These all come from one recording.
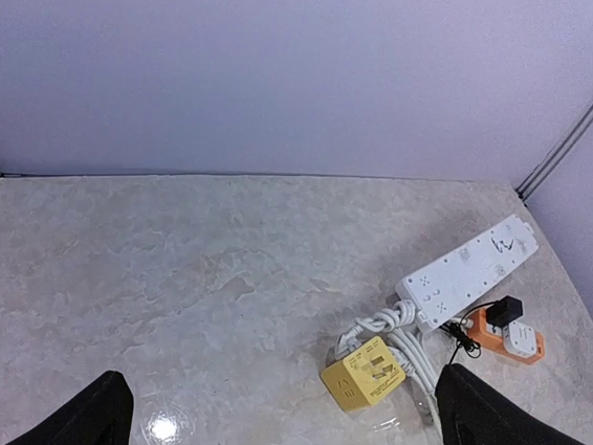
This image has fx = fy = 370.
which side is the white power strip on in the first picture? right
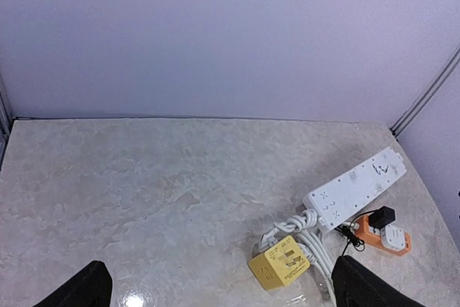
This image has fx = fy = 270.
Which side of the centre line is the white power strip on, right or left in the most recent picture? right
